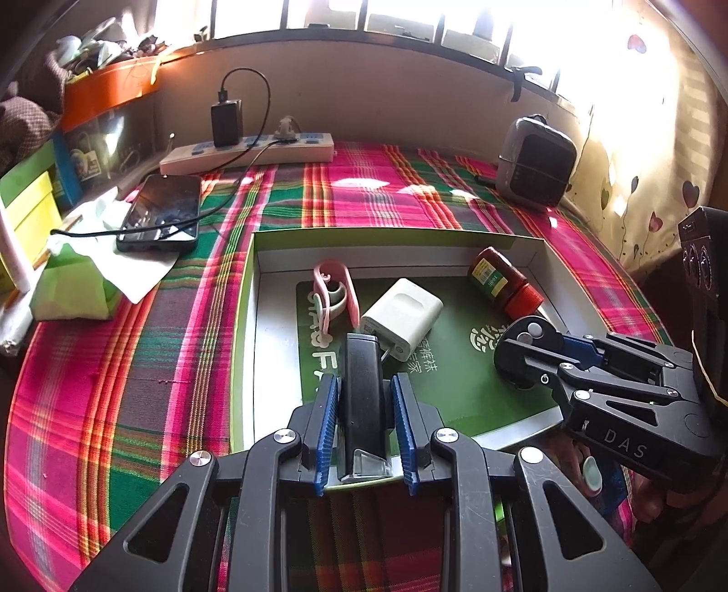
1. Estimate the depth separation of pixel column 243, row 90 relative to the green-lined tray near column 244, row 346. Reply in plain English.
9.2 in more distance.
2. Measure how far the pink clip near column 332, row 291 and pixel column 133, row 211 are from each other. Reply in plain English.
Best guess: 8.2 in.
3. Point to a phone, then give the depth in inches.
column 159, row 214, 7.7 in
